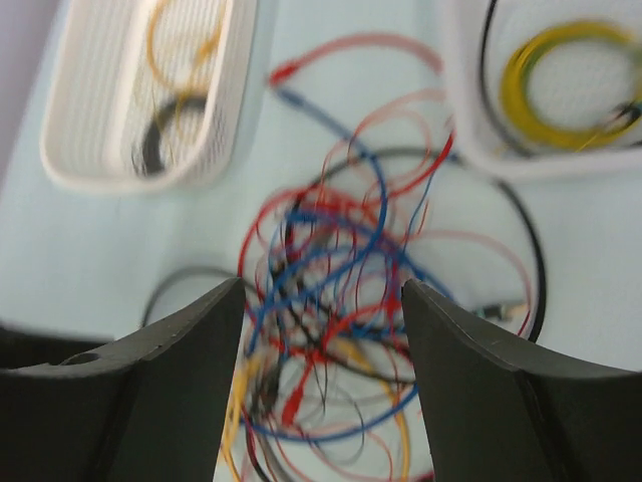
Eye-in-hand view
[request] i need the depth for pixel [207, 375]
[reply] Pixel [207, 375] sits about 105 millimeters away.
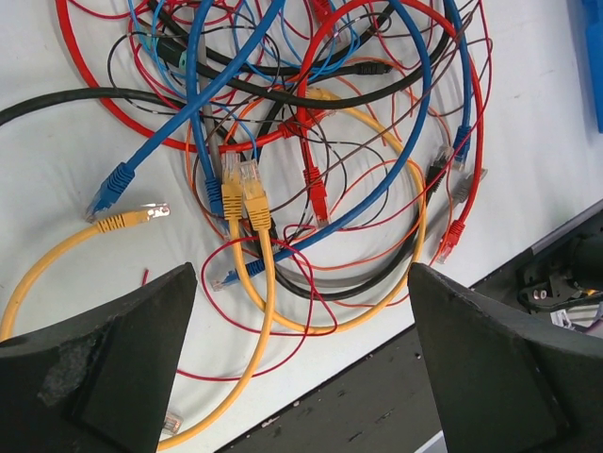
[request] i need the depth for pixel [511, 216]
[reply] Pixel [511, 216] sits about 398 millimeters away.
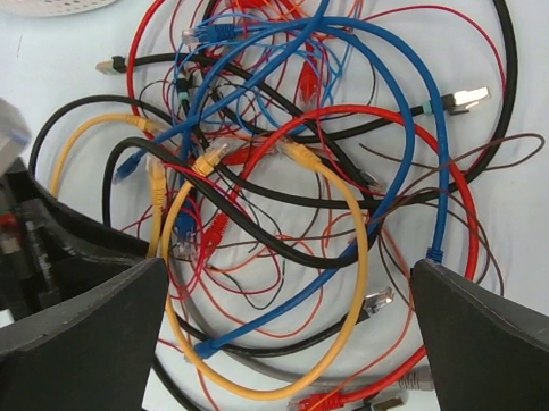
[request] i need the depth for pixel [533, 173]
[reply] Pixel [533, 173] sits about 281 millimeters away.
